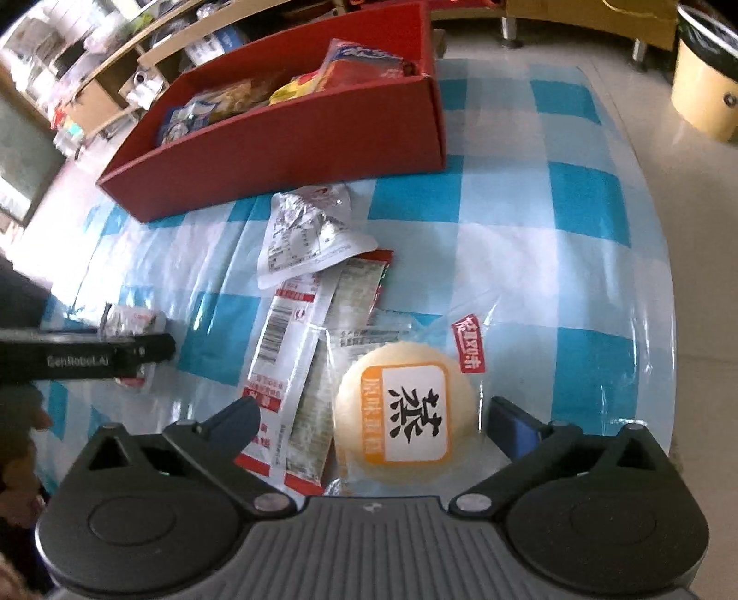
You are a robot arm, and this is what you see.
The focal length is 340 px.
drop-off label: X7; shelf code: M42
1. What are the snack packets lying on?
They are on a table covered with a blue and white checked tablecloth.
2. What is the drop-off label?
The drop-off label is X7.
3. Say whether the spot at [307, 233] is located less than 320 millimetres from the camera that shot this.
yes
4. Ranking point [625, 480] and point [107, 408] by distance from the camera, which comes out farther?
point [107, 408]
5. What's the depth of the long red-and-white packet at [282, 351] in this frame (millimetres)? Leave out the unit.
177
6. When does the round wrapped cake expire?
Can't tell from the photo.
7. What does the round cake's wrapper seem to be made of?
Clear plastic.
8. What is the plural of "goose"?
The plural of "goose" is "geese".
